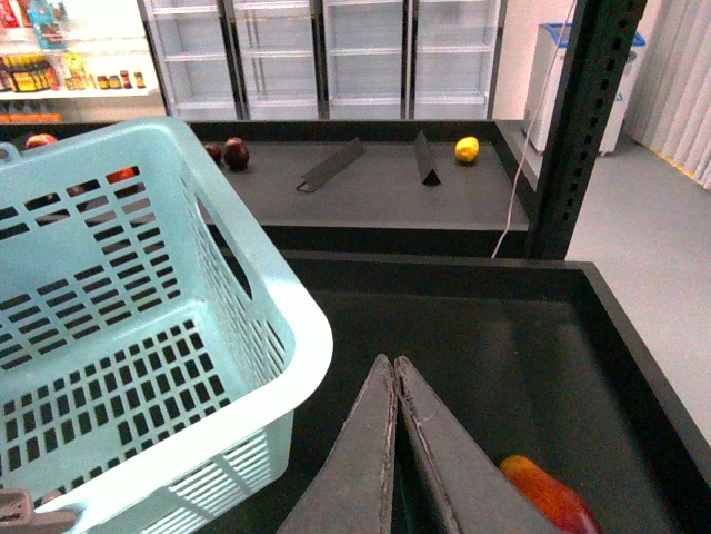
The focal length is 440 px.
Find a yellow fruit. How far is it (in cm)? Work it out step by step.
Pixel: (467, 148)
Edge pixels: (467, 137), (467, 165)
Size in the image = 165 - 137 = 28 px
True size ≈ 8.3 cm
Depth = focal length * true size / size in the image = 440 * 8.3 / 28 = 130.4 cm
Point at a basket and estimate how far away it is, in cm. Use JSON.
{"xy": [168, 335], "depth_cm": 43.9}
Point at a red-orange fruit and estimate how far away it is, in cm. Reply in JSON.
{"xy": [550, 494], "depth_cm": 44.8}
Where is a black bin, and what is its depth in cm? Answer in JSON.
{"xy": [622, 323], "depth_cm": 61.8}
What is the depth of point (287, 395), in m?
0.191
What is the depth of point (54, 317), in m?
0.393
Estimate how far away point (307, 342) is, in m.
0.209
